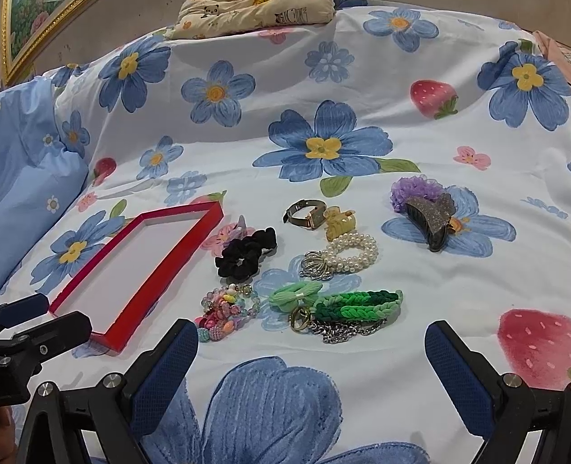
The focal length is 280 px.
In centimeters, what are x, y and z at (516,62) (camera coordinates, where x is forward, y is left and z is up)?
(38.1, -52.1, 40.8)

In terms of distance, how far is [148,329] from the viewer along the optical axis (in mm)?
268

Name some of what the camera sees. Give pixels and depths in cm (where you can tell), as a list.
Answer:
- black scrunchie (246, 254): 32.8 cm
- beaded bracelet (225, 311)
- light blue pillow (2, 176)
- watch (306, 213): 40.1 cm
- pearl bracelet (349, 254)
- empty red tray (155, 280): 30.9 cm

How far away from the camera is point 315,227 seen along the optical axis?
36.7cm

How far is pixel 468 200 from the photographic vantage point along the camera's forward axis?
34.5 cm

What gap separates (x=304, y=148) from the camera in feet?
1.895

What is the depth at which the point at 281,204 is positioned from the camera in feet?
1.405

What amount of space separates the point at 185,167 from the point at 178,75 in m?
0.240

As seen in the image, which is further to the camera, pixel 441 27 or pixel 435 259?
pixel 441 27

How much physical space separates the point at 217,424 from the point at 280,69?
0.656 metres

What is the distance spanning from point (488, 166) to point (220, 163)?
1.862ft

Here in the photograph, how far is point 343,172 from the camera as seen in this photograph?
48.6 cm

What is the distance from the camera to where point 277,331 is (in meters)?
0.243

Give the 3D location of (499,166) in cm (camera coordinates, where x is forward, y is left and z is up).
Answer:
(41.6, -41.4, 13.5)

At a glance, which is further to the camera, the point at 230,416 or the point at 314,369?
the point at 314,369

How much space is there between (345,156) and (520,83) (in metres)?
0.461

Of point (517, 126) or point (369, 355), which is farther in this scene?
point (517, 126)

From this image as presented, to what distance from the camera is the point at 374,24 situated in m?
0.493
